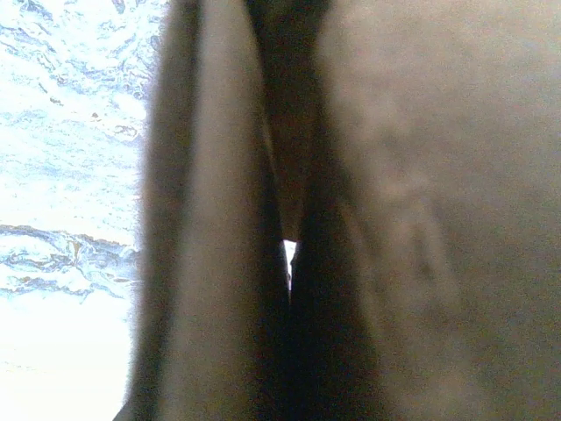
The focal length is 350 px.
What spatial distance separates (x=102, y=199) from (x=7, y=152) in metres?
0.086

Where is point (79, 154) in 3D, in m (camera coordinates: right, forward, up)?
(-0.196, 0.326, 0.054)

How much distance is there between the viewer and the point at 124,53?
13.27 inches

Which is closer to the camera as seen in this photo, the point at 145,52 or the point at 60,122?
the point at 60,122

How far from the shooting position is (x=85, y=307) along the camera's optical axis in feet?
1.100

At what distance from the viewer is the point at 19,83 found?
0.996 feet

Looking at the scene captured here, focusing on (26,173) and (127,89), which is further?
(127,89)

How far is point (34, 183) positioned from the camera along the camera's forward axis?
1.024ft

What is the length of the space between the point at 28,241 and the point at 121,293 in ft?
0.314

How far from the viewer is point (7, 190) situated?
0.304 meters

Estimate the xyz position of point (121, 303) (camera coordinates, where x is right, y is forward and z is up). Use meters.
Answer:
(-0.166, 0.348, -0.094)

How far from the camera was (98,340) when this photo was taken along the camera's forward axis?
34.2 cm

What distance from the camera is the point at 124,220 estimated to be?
0.346 meters

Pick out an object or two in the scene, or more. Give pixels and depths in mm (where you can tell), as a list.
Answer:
- pale marble (62, 175): 321 mm
- brown cardboard (421, 219)

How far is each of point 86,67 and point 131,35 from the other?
0.055 m

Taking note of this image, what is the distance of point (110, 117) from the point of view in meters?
0.335

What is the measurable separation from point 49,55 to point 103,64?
0.044 m
